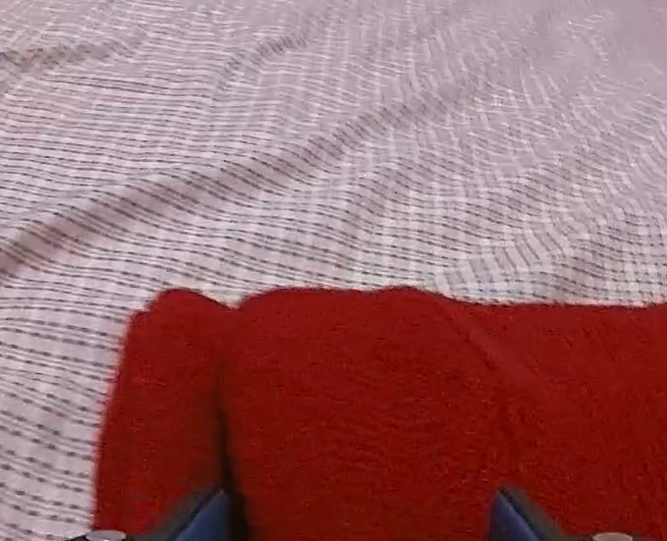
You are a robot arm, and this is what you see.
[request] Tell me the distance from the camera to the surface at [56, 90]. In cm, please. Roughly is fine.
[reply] 40
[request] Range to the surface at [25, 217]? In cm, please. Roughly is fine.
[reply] 30
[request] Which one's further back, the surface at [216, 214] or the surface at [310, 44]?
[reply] surface at [310, 44]
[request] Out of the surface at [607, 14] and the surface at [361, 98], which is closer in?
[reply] surface at [361, 98]
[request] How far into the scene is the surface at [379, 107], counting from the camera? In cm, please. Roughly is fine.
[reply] 44
